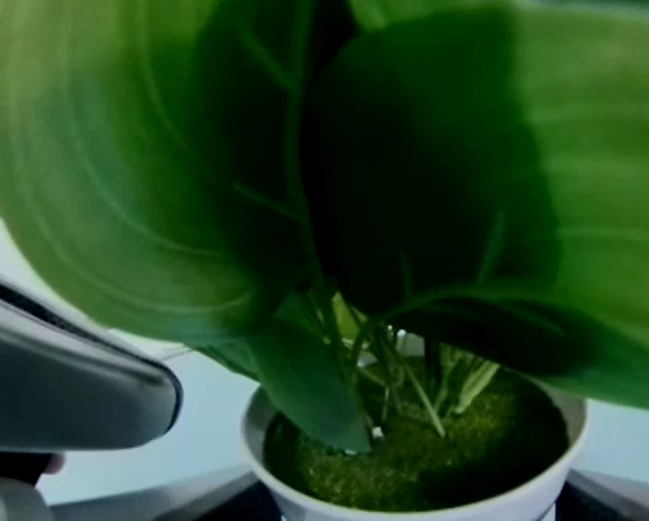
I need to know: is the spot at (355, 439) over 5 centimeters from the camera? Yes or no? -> yes
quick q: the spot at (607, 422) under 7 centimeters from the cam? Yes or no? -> no
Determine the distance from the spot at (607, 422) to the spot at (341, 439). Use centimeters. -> approx. 21.7 centimeters
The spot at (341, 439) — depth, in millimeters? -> approx. 88 millimeters
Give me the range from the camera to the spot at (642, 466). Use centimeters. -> approx. 6.3 centimeters
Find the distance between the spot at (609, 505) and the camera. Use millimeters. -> approx. 30 millimeters
